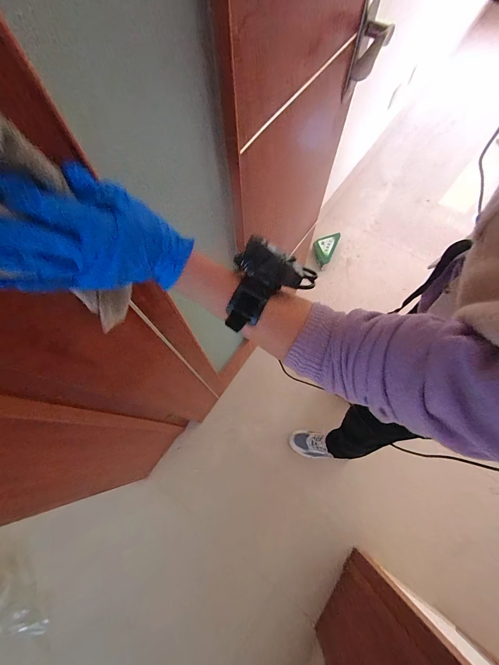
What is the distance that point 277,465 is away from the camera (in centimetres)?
140.4

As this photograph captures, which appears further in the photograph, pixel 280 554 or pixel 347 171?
pixel 347 171

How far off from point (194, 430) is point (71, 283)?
1.186 meters

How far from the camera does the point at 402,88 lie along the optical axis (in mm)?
1678

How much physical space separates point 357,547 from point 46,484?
1.200 m

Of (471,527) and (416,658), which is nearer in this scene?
(416,658)

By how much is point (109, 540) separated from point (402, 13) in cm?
288.7

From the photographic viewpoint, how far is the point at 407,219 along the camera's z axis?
181.5 cm

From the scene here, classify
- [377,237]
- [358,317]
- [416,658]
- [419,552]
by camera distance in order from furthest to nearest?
[377,237] → [419,552] → [416,658] → [358,317]

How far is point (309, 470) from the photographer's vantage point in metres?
1.394

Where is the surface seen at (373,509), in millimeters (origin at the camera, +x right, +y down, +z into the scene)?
(550, 783, 1268)

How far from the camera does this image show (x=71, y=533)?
4.264 ft

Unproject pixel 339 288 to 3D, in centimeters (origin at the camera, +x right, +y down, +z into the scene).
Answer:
(49.1, -23.9, 156.3)

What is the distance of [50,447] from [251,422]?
40.45 inches

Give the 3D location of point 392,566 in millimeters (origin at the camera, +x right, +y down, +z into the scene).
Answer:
(560, 914, 1118)

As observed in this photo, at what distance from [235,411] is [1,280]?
127.4cm

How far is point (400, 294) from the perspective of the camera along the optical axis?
1.517 m

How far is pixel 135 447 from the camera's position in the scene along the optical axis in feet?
3.007

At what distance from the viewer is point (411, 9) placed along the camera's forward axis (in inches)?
55.42

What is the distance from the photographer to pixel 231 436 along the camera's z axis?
1.394 meters

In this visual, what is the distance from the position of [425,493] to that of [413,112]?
2298 millimetres

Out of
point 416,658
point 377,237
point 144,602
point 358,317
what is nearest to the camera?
point 358,317

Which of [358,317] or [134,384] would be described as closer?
[358,317]
